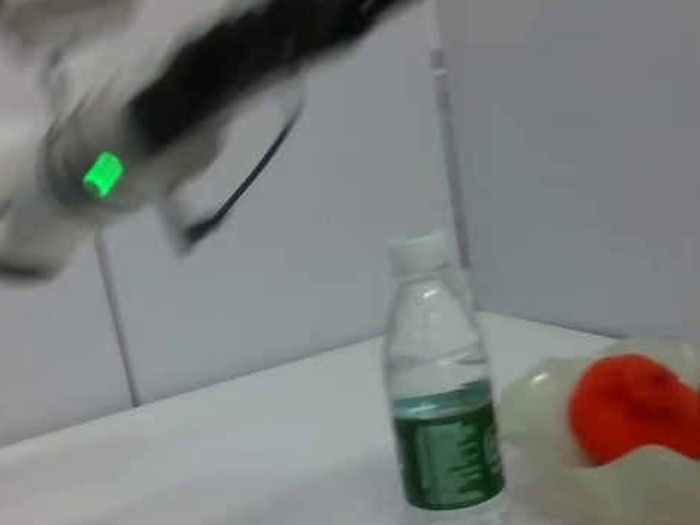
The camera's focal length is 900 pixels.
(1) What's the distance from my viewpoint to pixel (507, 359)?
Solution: 86.0cm
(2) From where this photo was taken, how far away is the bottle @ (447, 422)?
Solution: 48.3cm
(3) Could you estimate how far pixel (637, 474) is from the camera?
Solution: 45.7cm
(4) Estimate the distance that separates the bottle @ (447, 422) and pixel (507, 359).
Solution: 38.9cm
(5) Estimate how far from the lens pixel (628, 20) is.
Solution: 76.8cm
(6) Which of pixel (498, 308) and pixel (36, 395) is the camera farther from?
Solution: pixel (498, 308)
